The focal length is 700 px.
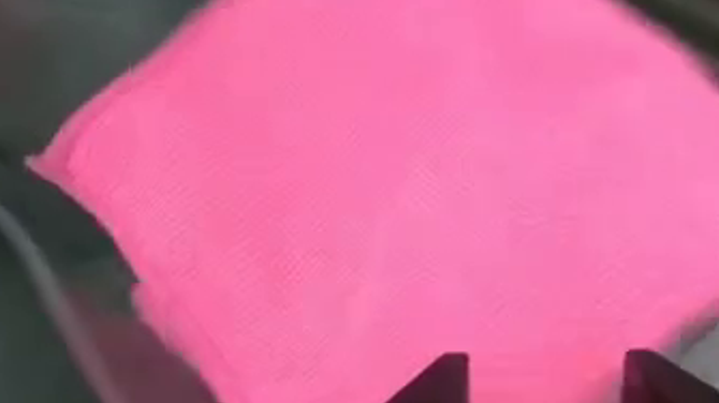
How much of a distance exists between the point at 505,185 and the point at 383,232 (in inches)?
1.24

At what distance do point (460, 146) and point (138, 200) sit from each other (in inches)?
3.41

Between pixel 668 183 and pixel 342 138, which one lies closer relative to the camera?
pixel 668 183

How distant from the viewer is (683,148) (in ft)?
0.487

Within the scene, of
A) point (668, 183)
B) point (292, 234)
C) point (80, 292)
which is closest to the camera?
point (668, 183)

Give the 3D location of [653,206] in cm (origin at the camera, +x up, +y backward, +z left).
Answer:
(-0.1, -14.4, -6.4)

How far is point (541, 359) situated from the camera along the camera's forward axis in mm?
137

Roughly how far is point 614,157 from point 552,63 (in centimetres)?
3.2

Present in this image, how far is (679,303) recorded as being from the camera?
13.1cm

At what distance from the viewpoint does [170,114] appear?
0.667 feet

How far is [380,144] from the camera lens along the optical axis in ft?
0.594

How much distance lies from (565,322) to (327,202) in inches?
2.70

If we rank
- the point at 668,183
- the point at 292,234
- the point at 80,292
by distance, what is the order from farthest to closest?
1. the point at 80,292
2. the point at 292,234
3. the point at 668,183

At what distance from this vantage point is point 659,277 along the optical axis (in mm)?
135

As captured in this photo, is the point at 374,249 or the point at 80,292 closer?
the point at 374,249

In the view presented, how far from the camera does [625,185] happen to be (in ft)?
0.490

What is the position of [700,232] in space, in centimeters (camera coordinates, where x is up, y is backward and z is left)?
(-0.6, -13.7, -7.1)

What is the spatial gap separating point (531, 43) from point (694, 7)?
76mm

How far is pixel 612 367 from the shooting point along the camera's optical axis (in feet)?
0.425

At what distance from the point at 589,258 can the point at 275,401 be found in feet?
0.255

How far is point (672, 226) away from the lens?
14.0 cm

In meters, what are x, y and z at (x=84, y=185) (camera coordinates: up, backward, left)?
(0.004, -0.201, 0.072)

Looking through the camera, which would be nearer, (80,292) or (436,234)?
(436,234)
